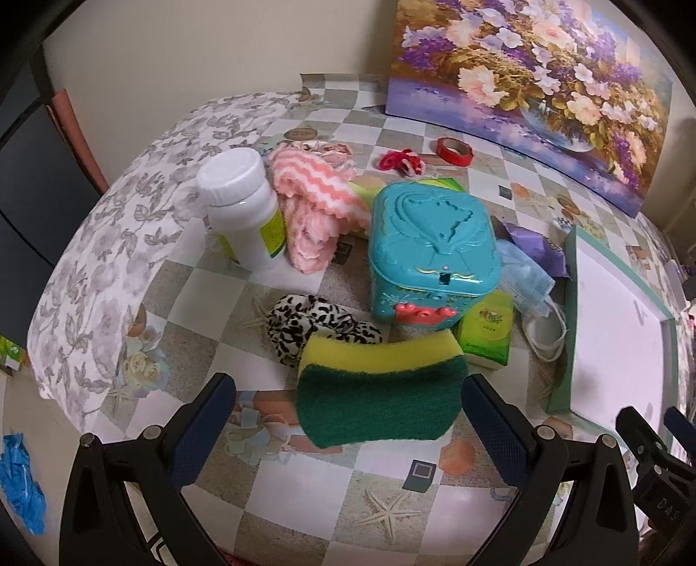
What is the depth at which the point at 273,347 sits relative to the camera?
0.669ft

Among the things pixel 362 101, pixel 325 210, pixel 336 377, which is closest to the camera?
pixel 336 377

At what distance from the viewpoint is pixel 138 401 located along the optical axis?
0.177m

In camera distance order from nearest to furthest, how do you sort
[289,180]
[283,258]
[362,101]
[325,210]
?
[289,180], [325,210], [283,258], [362,101]

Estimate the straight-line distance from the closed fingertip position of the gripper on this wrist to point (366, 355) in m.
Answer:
0.013

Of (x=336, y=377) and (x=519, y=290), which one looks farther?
(x=519, y=290)

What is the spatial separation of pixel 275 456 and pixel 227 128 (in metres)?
0.500

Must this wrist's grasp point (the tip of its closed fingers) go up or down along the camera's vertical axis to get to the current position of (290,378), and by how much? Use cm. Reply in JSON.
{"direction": "down", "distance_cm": 2.5}

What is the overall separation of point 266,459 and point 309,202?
0.661 ft

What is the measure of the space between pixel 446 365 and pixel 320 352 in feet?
0.215

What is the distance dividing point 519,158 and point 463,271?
371 millimetres

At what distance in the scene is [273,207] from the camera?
19.1 centimetres

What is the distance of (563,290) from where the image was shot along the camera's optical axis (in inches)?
8.74

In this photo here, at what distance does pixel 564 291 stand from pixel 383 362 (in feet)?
0.788

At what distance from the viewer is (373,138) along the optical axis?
1.106ft

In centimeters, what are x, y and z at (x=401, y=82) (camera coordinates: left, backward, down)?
(-9.0, -32.4, -35.5)

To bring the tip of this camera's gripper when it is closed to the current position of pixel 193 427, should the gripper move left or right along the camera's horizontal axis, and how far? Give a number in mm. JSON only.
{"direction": "left", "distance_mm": 49}

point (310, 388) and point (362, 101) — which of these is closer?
point (310, 388)

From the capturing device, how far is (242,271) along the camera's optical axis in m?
0.236

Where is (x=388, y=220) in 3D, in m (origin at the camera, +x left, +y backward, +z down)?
(-0.024, -0.150, -0.046)

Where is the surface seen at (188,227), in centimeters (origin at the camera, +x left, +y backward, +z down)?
(18.5, -26.5, -8.3)

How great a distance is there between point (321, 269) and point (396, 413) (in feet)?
0.445

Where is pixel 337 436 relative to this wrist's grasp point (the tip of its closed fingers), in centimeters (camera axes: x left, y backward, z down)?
(0.6, -1.6, 4.7)

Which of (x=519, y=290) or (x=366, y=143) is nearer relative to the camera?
(x=519, y=290)

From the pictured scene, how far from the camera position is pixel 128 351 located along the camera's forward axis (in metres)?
0.198

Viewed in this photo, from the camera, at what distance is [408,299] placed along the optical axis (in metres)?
0.158

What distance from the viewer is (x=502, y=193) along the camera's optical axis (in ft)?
0.946
